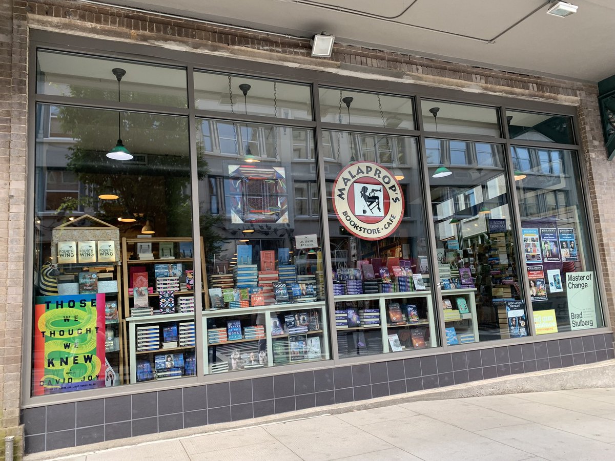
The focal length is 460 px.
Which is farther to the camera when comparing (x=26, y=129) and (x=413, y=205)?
(x=413, y=205)

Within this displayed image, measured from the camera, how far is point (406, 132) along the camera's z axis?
18.2 ft

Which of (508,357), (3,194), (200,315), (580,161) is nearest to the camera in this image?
(3,194)

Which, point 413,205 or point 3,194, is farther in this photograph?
point 413,205

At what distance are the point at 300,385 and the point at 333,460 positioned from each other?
1.16 meters

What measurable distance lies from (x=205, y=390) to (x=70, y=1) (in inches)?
145

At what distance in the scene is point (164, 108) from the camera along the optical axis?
4.51 meters

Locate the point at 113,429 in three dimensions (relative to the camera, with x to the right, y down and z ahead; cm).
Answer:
(-161, 165, 383)

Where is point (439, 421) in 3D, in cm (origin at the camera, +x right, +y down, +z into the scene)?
(121, 175, 423)

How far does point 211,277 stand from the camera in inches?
188

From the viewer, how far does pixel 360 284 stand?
523 cm

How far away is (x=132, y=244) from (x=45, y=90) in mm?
1911

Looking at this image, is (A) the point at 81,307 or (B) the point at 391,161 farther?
(B) the point at 391,161

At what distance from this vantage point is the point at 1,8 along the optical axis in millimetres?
3889

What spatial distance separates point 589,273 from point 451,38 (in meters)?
3.69

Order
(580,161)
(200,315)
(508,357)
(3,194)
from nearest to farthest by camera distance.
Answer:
1. (3,194)
2. (200,315)
3. (508,357)
4. (580,161)

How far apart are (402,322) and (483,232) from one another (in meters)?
1.73

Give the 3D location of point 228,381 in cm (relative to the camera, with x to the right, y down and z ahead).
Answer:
(-73, 139, 426)

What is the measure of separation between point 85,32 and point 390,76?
3.22 metres

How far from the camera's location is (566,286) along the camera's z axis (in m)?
6.15

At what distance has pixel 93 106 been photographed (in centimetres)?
424

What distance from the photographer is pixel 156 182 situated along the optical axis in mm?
6949

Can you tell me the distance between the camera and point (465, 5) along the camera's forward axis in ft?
14.8
